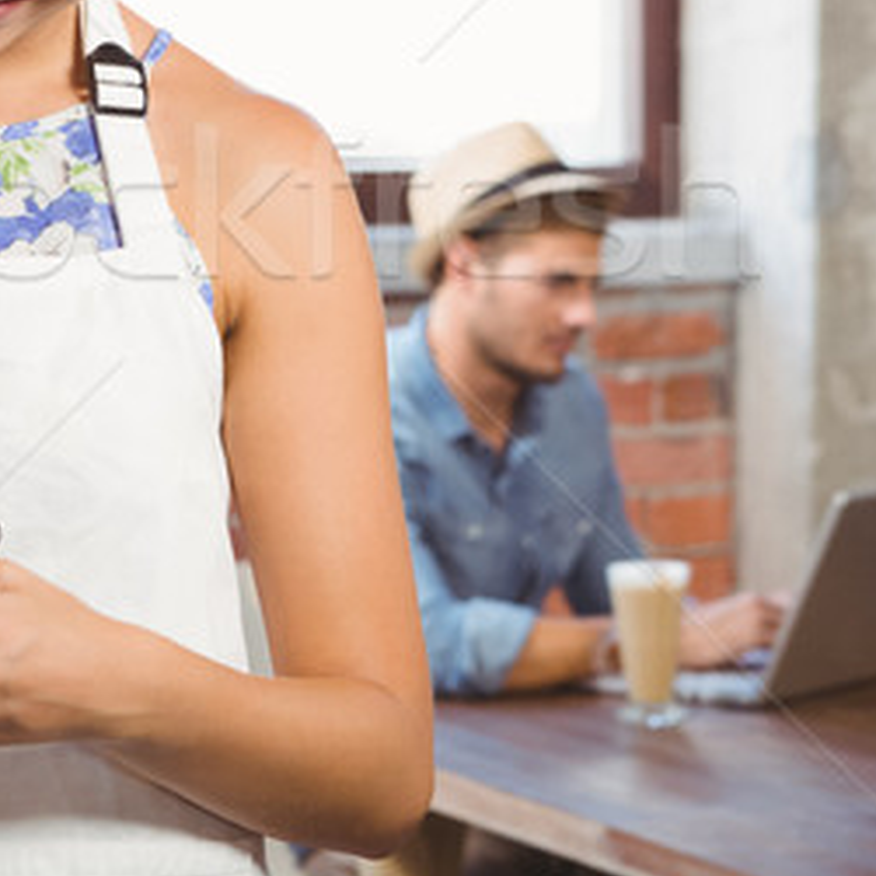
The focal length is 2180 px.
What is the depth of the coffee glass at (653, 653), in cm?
211.5
